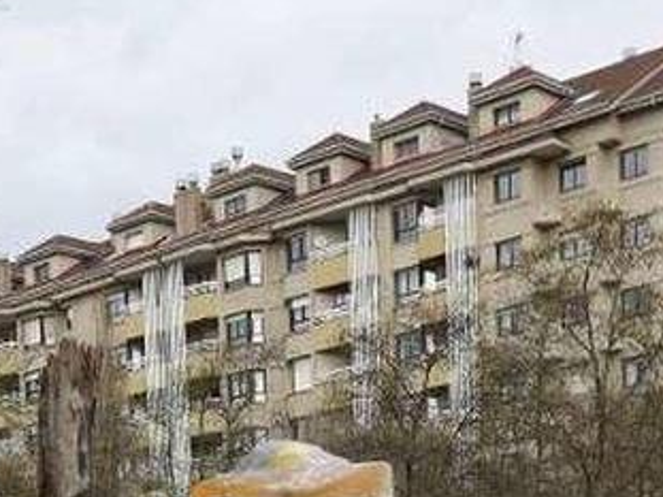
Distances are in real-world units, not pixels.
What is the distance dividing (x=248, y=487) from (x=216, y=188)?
181 ft

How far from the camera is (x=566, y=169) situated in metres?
56.9

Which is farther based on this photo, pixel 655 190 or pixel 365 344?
pixel 655 190

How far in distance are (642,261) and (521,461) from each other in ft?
15.1

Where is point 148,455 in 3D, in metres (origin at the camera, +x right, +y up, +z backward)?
(-4.03, -4.56, -41.16)

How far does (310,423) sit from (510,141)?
20735 mm

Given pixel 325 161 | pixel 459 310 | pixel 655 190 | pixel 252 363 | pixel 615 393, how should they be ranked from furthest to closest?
pixel 325 161, pixel 655 190, pixel 252 363, pixel 459 310, pixel 615 393

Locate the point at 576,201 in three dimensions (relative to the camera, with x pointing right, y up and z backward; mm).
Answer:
(6928, 1345, -54201)

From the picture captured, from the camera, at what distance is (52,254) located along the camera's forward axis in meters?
75.9

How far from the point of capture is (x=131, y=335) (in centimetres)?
7015

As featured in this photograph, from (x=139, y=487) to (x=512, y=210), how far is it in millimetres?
21741

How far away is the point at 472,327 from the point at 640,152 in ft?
75.2

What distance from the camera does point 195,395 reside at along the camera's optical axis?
4611 cm

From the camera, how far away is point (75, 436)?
332 inches

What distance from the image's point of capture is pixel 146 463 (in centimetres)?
4138

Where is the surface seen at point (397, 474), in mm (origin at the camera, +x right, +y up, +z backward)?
(977, -3392, -28463)

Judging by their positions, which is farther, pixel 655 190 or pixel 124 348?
pixel 124 348

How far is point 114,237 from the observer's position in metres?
74.7

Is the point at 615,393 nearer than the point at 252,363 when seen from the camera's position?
Yes

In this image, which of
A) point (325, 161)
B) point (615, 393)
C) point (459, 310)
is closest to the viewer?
point (615, 393)

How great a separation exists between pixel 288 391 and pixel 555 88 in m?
13.2

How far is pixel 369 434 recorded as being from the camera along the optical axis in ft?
97.6

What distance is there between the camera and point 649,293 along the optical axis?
102ft
